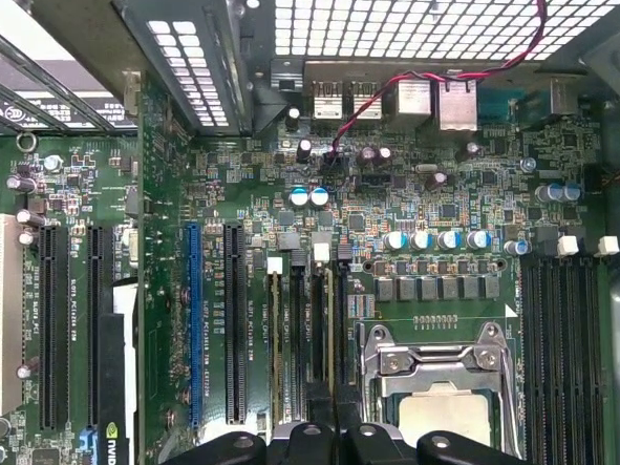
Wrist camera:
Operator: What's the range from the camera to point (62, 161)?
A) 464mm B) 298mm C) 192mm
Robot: C
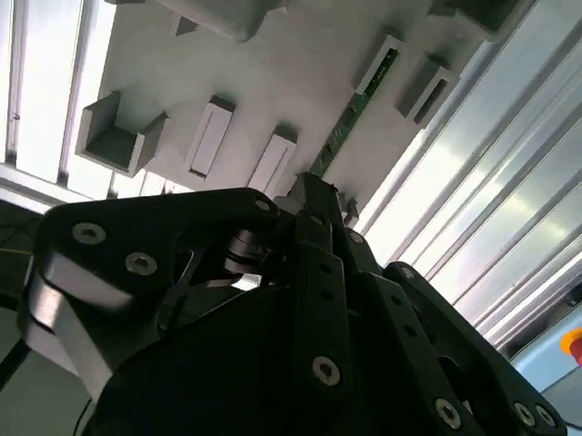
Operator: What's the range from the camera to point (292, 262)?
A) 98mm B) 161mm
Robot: A
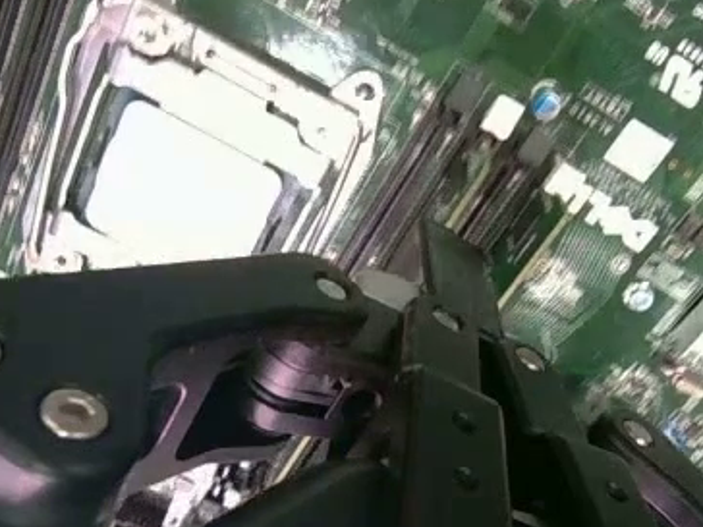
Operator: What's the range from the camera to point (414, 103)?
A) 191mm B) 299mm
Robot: A
